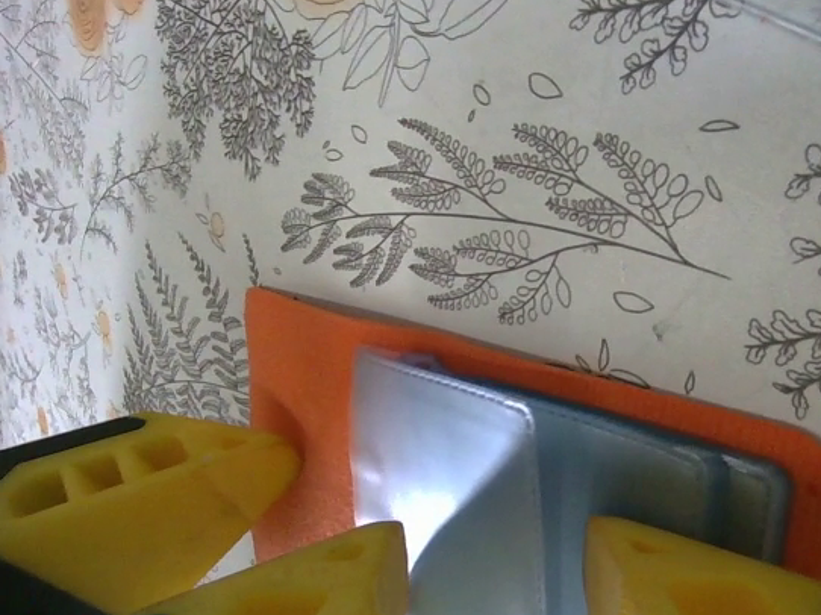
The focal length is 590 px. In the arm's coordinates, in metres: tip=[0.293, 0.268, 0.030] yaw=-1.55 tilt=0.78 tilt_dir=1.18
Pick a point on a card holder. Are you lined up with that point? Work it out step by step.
Card holder: at (446, 458)
Where the gripper would land if lowered straight down: (540, 520)
Offset right in the image ≈ -0.022 m
Offset up in the image ≈ 0.006 m
Image right, in the arm's axes = (cos(yaw), sin(yaw)) = (cos(-1.55), sin(-1.55)) = (0.021, -1.000)
Image up, in the arm's axes = (-sin(yaw), cos(yaw)) = (1.000, 0.021)
Move = offset right · image right + offset up · image up = -0.022 · (0.021, -1.000) + 0.006 · (1.000, 0.021) = (0.006, 0.022) m
Target = tip + move = (0.293, 0.268) + (0.006, 0.022) = (0.299, 0.290) m
Distance to move = √(0.006² + 0.022²) = 0.023 m
Lined up (within 0.02 m)? 0.023 ≥ 0.02, so no
